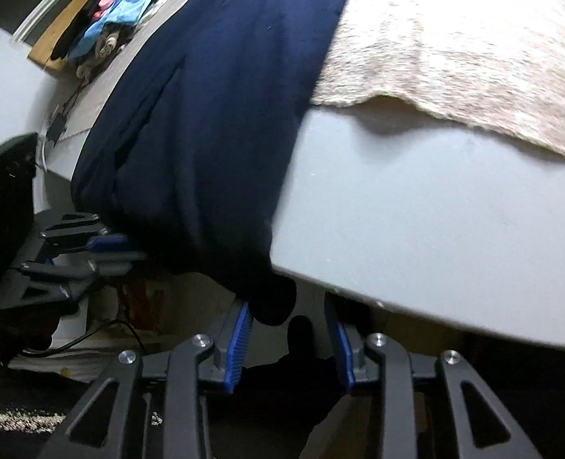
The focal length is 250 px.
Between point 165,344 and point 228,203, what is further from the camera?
point 165,344

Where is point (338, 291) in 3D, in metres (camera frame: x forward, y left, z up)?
(0.094, -0.022, -0.024)

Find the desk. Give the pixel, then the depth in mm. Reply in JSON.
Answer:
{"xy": [431, 216], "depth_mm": 83}

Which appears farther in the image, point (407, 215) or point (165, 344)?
point (165, 344)

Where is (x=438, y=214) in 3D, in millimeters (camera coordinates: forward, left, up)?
(83, -59, 6)

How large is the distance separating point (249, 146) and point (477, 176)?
3.94 inches

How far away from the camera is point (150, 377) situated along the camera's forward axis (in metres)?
0.061

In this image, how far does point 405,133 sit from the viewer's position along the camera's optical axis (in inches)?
3.67

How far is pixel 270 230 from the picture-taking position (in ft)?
0.346

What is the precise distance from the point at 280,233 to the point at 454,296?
0.074 metres

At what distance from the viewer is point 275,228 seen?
106 millimetres

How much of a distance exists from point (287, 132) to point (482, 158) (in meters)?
0.087

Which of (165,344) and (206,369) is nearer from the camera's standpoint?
(206,369)

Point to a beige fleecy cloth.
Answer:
(472, 56)

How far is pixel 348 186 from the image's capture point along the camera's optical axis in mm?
97

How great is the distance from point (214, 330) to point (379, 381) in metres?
0.060

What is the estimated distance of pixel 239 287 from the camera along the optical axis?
0.113 metres

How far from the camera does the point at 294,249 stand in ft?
0.330

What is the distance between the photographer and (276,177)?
10.6 cm
